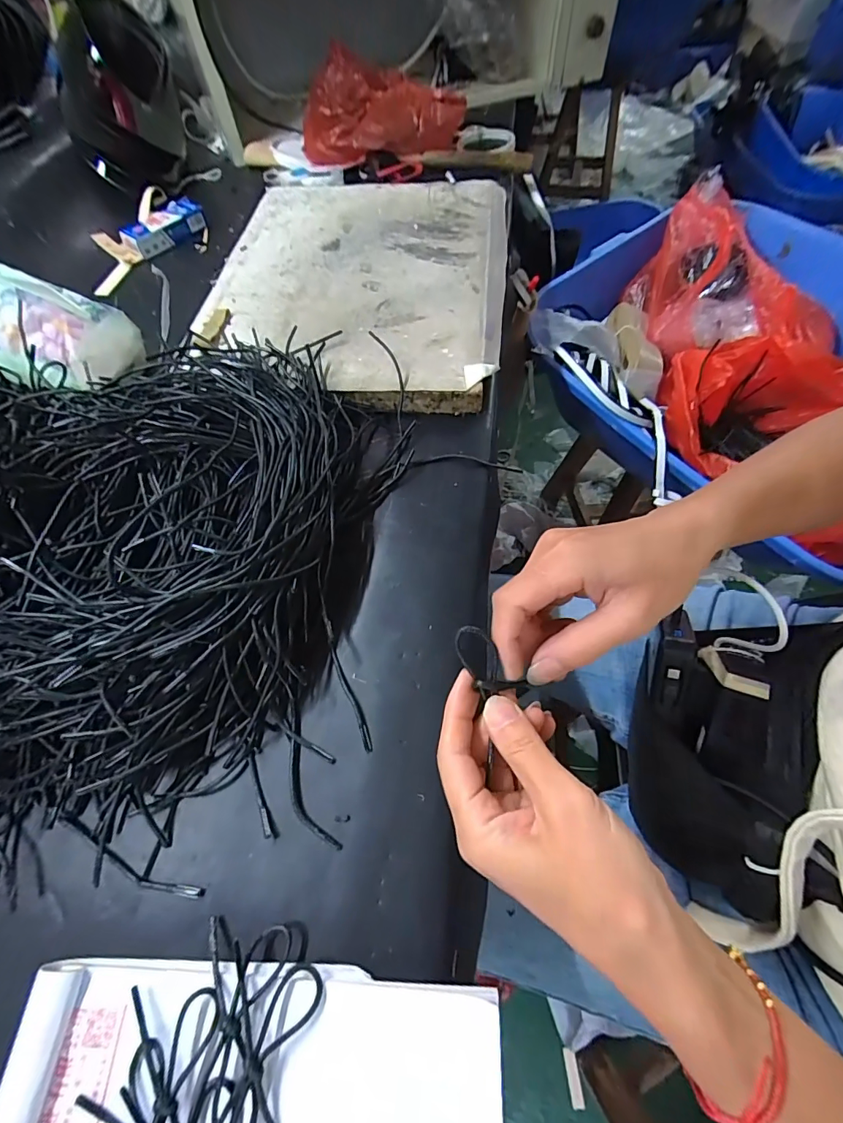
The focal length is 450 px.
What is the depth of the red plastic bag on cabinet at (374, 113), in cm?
66.6
